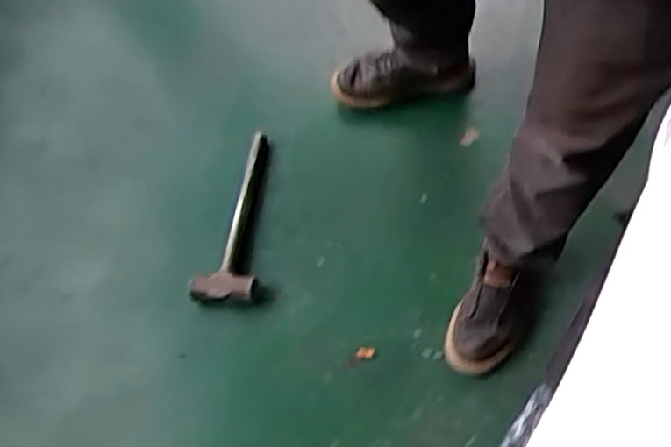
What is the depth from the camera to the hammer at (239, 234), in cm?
114.0
